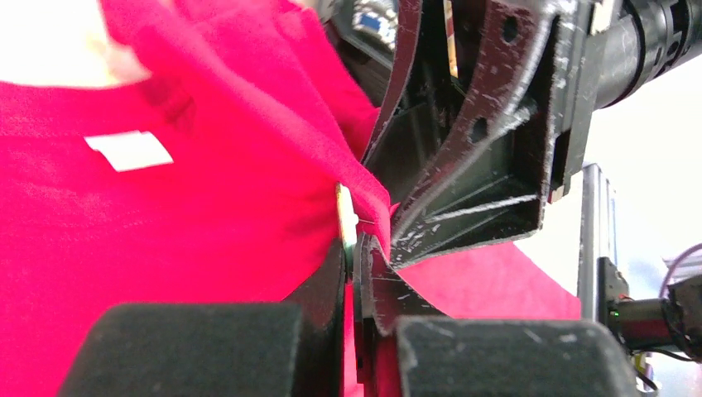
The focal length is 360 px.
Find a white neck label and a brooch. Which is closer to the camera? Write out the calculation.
White neck label: at (128, 150), depth: about 18.3 cm
Brooch: at (346, 217), depth: about 13.5 cm
Compare the depths: 13.5 < 18.3
Closer to the camera: brooch
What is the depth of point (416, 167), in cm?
18.7
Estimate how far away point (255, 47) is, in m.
0.167
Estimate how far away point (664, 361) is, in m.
0.541
